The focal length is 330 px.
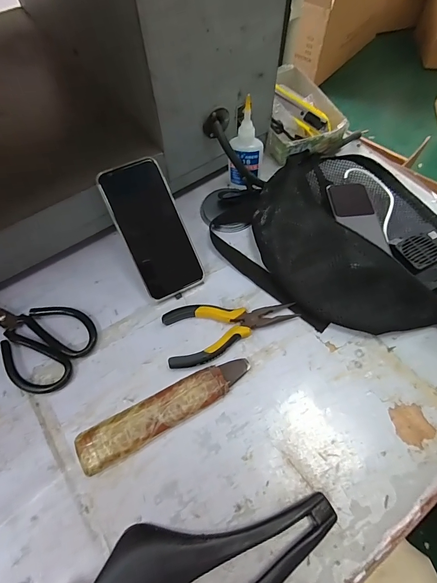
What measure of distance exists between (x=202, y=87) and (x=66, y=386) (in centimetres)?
37.5

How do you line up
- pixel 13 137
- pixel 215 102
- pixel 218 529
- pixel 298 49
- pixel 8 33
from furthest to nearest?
pixel 298 49 > pixel 8 33 > pixel 13 137 > pixel 215 102 > pixel 218 529

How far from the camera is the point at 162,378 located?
0.37 meters

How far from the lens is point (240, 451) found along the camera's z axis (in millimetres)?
335

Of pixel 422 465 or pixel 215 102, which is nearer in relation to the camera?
pixel 422 465

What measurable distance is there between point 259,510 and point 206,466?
2.45 inches

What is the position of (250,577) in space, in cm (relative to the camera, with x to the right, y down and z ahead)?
(2.8, 24.6, 28.6)

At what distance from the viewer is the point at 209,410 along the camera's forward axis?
355 mm

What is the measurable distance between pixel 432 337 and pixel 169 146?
0.39m

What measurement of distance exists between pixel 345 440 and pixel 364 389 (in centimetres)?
5.8

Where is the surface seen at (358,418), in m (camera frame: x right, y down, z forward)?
(0.146, 0.132, 0.347)

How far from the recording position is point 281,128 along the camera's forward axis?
511mm

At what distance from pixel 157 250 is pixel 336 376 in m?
0.25

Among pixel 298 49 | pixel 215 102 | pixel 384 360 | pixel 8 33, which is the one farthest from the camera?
pixel 298 49

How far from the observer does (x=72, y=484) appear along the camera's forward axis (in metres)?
0.33

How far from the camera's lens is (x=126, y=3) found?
0.30 metres

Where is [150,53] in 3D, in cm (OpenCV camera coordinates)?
(-6.6, -23.2, 32.6)

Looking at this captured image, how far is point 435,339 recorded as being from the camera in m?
0.38

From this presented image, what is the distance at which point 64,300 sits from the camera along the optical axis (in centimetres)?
41.8

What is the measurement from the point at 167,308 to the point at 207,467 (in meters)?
0.18

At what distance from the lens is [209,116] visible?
1.389ft

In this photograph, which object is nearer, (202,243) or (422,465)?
(422,465)

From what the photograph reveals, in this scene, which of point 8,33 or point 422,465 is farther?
point 8,33
